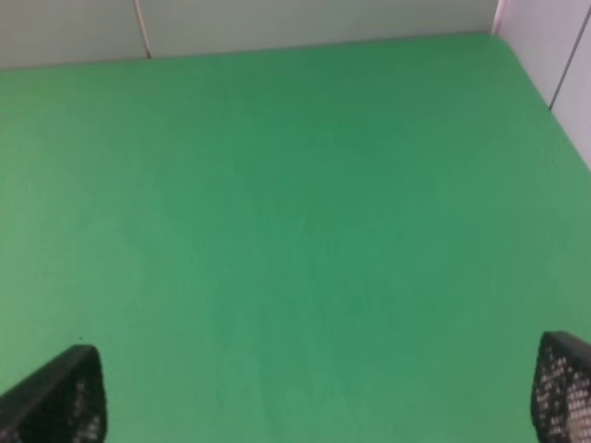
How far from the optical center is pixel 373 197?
0.485 m

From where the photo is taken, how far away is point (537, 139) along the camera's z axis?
53.2 cm

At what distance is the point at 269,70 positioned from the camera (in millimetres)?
620

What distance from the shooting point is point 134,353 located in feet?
1.272

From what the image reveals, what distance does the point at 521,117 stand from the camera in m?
0.555

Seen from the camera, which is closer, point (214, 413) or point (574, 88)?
point (214, 413)

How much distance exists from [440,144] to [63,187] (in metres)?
0.349

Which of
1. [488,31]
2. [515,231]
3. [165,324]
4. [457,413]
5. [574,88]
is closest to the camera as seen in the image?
[457,413]

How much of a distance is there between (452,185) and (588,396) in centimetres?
41.6

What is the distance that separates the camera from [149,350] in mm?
389

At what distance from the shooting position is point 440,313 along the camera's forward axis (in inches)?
15.88

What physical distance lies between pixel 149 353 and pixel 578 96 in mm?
433

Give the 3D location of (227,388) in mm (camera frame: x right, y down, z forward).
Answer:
(-43, 107, 368)

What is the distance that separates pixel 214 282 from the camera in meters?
0.426

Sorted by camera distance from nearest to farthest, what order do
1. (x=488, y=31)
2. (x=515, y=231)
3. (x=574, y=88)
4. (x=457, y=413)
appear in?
(x=457, y=413) → (x=515, y=231) → (x=574, y=88) → (x=488, y=31)

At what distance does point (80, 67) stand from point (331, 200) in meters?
0.339

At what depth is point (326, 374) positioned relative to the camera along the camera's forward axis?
37.3cm

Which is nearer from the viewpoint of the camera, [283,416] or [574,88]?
[283,416]

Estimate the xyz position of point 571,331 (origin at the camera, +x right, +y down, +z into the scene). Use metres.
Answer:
(0.193, 0.074, 0.390)

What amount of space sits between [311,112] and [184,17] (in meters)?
0.171

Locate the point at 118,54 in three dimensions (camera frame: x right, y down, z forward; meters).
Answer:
(-0.193, -0.189, 0.621)

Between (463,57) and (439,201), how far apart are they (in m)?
0.235

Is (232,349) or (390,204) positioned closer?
(232,349)
